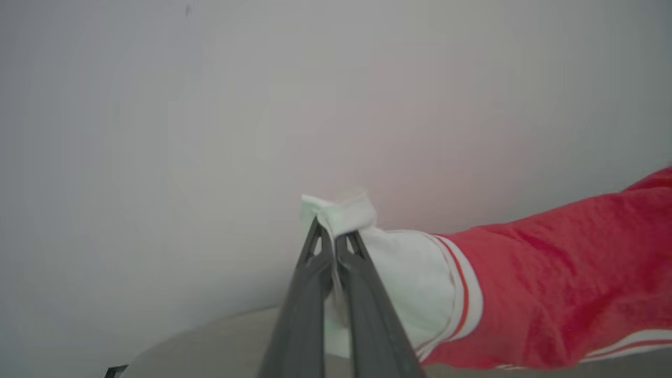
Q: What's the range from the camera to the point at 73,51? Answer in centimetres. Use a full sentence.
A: From where the picture was taken, the point at 73,51 is about 23.2 centimetres away.
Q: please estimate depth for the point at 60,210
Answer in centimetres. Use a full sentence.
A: In this image, the depth of the point at 60,210 is roughly 33.2 centimetres.
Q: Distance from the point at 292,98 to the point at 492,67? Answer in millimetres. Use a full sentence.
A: distance from the point at 492,67 to the point at 292,98 is roughly 225 millimetres
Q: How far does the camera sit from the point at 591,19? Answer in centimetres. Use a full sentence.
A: The distance between the lens and the point at 591,19 is 26.3 centimetres.
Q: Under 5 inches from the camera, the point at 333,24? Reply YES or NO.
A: NO
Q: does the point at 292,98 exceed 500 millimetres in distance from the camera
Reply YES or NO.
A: NO
